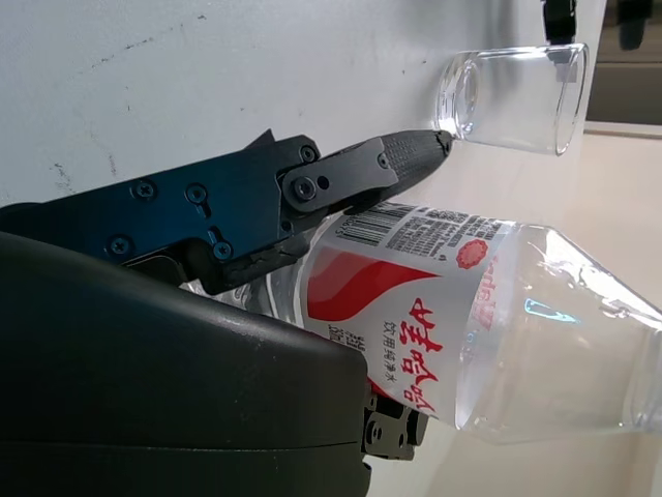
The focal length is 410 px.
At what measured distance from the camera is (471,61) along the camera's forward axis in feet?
0.887

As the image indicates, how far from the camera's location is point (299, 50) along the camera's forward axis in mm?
174

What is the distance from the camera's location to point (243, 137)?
0.540 feet

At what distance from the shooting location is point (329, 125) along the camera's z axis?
0.660 ft

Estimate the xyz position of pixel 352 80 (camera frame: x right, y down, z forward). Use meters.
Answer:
(0.006, -0.086, 0.205)

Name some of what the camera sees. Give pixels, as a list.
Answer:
- bottle [486,330]

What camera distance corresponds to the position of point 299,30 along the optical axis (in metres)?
0.170

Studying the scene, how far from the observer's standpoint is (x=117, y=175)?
0.130 meters

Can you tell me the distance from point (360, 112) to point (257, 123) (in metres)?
0.070

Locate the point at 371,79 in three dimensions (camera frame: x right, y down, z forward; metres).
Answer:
(0.017, -0.091, 0.217)

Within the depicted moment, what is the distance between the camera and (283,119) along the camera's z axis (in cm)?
17.8

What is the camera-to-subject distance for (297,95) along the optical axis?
180 millimetres
